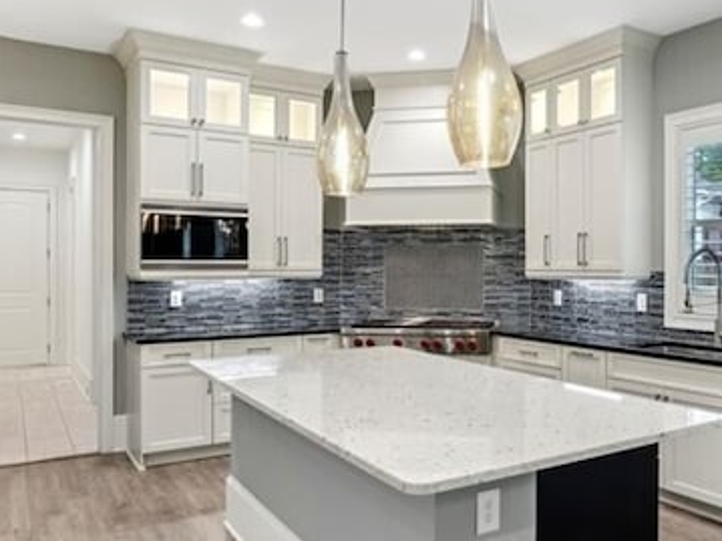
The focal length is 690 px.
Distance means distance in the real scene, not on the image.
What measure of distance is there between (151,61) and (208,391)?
2.22 m

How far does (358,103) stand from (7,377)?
5650 millimetres

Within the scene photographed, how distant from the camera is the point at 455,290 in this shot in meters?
5.68

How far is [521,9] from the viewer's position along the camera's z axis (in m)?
3.92

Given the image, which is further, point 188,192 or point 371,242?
point 371,242

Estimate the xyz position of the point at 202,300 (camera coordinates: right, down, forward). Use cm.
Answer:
(-116, 23, 540)

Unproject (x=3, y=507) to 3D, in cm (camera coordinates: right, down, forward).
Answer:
(-192, 130, 411)

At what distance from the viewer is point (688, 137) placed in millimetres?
4022

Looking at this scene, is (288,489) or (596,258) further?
(596,258)

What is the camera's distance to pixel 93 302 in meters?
5.44

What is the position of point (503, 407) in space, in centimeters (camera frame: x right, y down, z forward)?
(48, 46, 225)

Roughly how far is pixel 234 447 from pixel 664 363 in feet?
7.60

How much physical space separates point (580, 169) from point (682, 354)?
1.51m

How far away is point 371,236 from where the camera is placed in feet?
19.3

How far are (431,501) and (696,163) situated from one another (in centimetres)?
311

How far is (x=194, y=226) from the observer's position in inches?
193

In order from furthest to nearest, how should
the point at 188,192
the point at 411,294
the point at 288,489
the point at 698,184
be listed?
the point at 411,294 > the point at 188,192 > the point at 698,184 > the point at 288,489

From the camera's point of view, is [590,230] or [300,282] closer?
[590,230]

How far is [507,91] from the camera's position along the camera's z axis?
6.99ft

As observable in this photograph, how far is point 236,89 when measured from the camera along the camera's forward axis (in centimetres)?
511

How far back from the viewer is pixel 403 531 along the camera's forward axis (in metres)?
2.01

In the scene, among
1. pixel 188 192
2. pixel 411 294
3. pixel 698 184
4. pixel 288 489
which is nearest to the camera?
pixel 288 489

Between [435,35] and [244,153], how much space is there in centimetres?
159
